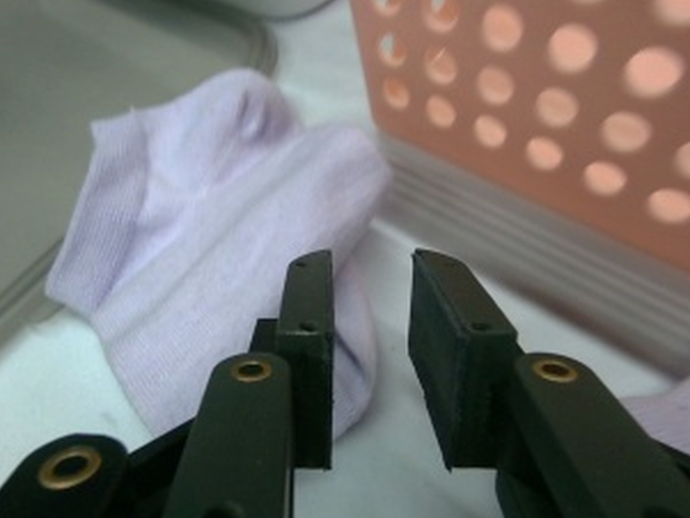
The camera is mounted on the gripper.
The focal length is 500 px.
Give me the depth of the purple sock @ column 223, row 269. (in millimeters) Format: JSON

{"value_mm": 112}

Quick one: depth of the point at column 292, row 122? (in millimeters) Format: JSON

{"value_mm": 165}

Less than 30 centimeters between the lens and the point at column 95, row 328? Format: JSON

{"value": true}

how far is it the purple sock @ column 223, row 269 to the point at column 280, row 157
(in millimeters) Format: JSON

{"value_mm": 39}

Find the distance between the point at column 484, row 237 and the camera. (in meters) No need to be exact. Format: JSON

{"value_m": 0.14}

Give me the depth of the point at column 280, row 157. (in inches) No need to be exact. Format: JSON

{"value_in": 5}

